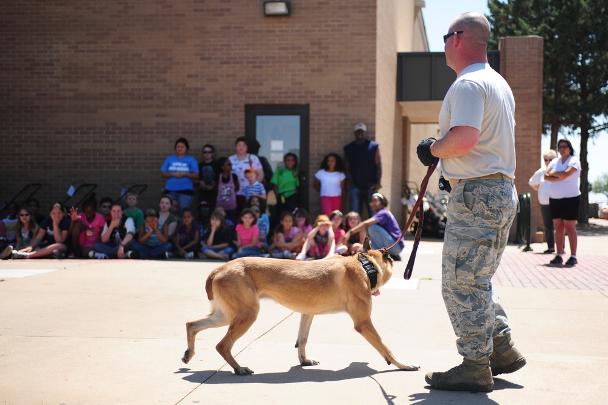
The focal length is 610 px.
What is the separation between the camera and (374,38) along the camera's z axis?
12703 millimetres

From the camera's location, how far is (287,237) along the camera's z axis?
10852 millimetres

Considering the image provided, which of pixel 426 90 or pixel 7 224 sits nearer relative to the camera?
pixel 7 224

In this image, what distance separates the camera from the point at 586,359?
15.0ft

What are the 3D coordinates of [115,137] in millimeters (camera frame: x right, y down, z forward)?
(-4126, -1411, 13422)

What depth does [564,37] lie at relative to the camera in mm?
24719

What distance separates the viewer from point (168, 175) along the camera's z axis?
11.9 m

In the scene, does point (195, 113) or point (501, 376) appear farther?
point (195, 113)

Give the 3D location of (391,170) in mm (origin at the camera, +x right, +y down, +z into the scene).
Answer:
(2255, -814, 15789)

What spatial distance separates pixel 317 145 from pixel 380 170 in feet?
4.71

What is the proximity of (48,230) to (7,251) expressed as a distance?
2.93 ft

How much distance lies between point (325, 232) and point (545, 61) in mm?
19210

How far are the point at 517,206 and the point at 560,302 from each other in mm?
3364

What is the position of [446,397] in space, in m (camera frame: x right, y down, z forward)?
(0.87, 1.19, 3.75)

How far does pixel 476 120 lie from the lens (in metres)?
3.67

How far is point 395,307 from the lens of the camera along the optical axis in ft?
21.4

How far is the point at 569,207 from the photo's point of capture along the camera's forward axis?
389 inches

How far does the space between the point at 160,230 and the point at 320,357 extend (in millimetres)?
6896

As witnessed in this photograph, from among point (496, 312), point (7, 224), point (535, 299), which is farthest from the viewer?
point (7, 224)

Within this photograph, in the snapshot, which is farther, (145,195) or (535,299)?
(145,195)

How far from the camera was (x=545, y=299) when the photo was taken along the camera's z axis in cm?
698

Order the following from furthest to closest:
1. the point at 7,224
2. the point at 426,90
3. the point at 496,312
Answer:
the point at 426,90 > the point at 7,224 > the point at 496,312

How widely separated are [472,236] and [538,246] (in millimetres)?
11620
